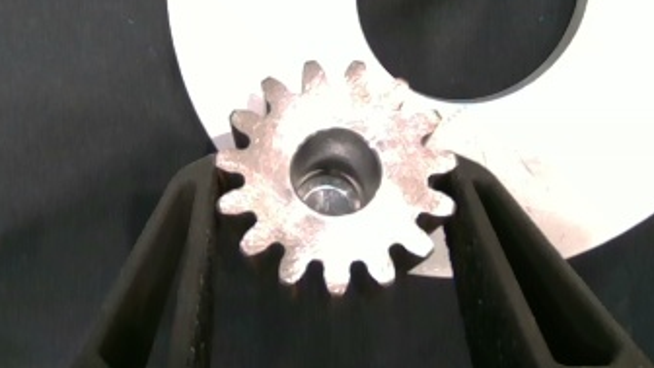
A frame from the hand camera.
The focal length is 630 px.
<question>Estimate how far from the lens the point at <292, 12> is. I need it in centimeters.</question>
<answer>14.7 cm.</answer>
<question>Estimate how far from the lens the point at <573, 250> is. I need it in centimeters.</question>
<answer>15.9 cm.</answer>
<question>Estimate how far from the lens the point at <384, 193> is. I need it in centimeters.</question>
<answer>10.8 cm.</answer>
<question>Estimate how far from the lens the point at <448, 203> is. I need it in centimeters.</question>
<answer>11.1 cm.</answer>
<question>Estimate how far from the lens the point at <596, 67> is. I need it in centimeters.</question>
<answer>14.9 cm.</answer>
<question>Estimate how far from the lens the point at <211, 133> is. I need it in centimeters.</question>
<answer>15.4 cm.</answer>
